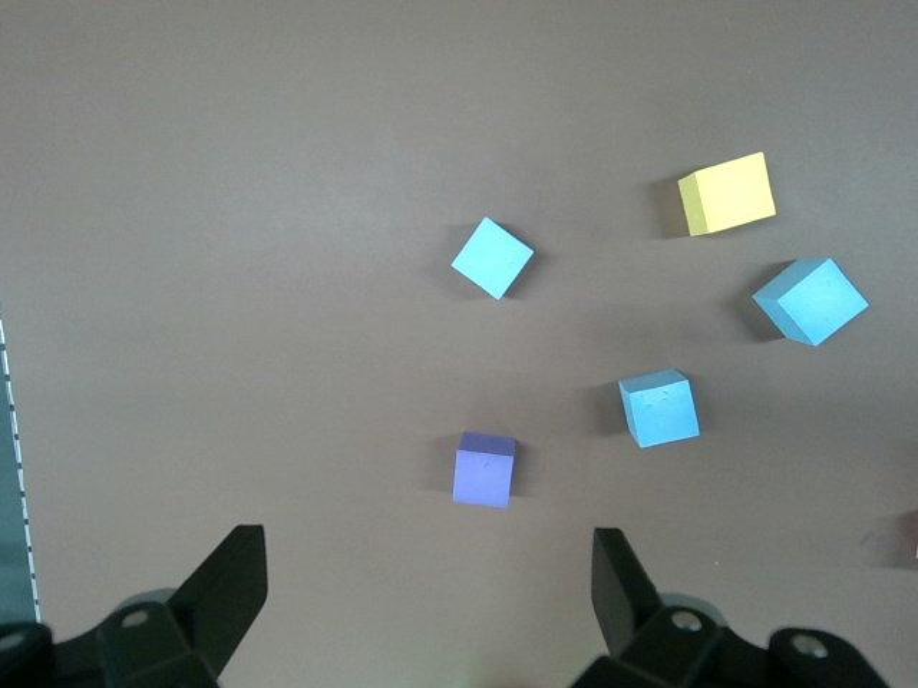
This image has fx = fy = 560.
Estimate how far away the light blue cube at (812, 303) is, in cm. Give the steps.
True size ~ 7.6 cm
Edges: (786, 270), (835, 331)
Size in the image = sqrt((835 - 786)**2 + (331 - 270)**2) = 78 px
Depth = focal length * true size / size in the image = 560 * 7.6 / 78 = 54.6 cm
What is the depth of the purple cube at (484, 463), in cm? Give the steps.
True size ~ 7.6 cm
Edges: (479, 503), (488, 435)
Size in the image = sqrt((488 - 479)**2 + (503 - 435)**2) = 69 px
Depth = focal length * true size / size in the image = 560 * 7.6 / 69 = 61.7 cm
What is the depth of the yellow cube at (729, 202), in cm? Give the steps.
True size ~ 5.9 cm
Edges: (718, 165), (736, 226)
Size in the image = sqrt((736 - 718)**2 + (226 - 165)**2) = 64 px
Depth = focal length * true size / size in the image = 560 * 5.9 / 64 = 51.6 cm
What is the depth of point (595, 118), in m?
0.58
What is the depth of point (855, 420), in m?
0.60
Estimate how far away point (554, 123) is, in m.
0.58
